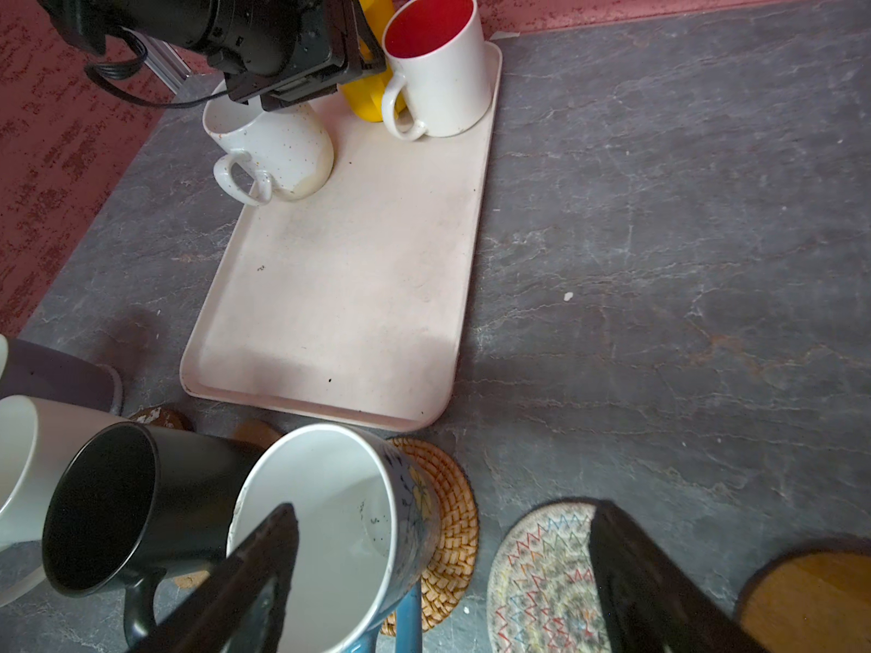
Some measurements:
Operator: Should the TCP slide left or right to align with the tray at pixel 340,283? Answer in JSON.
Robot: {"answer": "left"}
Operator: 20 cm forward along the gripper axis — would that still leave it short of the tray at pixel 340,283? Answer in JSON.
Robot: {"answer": true}
